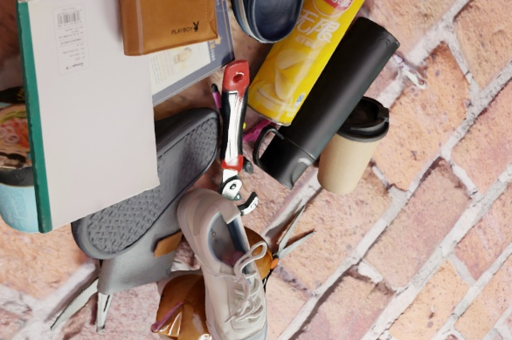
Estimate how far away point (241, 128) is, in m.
0.98
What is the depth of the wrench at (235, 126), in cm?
99.0
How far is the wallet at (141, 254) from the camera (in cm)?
97.9
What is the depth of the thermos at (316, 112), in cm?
105.5
